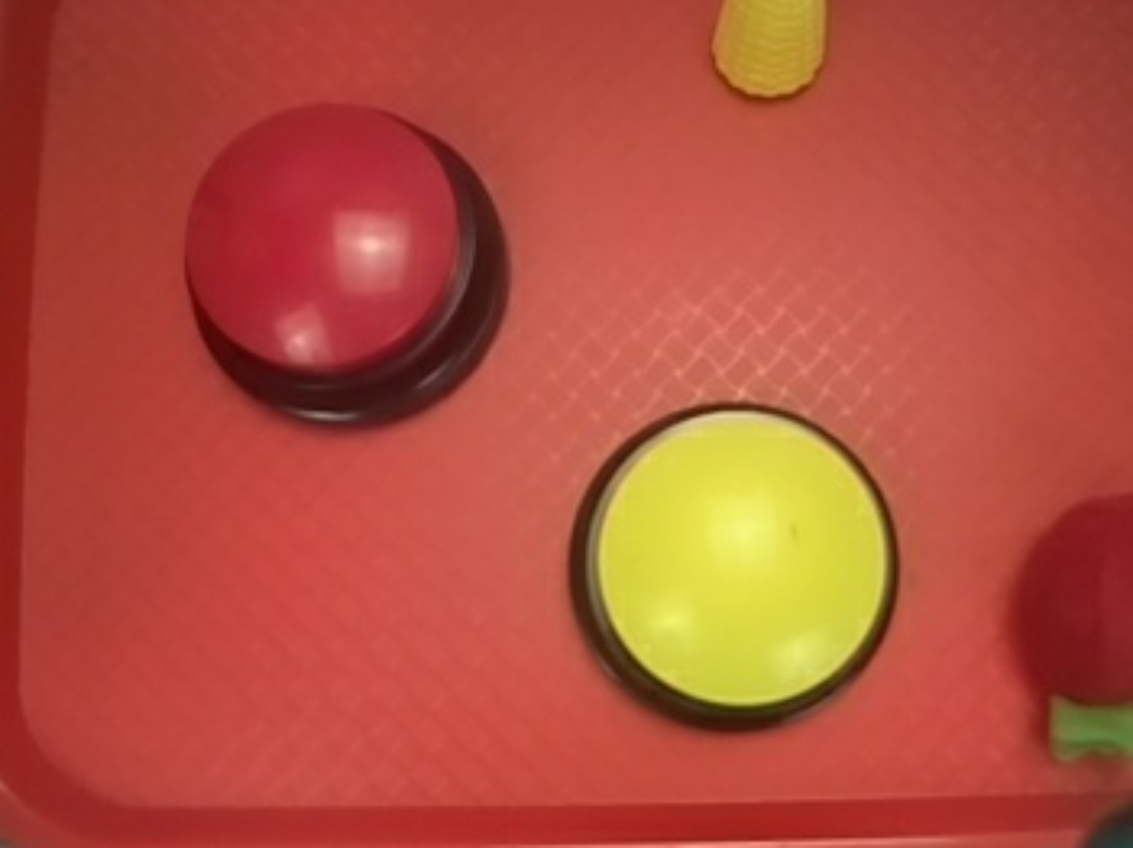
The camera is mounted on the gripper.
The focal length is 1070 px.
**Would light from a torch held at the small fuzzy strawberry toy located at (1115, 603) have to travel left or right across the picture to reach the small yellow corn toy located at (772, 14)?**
left

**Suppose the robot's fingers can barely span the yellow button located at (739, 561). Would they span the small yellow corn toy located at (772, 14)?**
yes

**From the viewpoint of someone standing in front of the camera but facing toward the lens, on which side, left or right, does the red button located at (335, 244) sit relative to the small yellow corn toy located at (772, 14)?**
right

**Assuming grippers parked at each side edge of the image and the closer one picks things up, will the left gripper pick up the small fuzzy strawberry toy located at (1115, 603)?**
no

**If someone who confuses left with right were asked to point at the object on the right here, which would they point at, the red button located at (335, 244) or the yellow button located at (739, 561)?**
the red button

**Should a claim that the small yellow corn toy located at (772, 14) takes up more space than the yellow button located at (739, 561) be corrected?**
yes

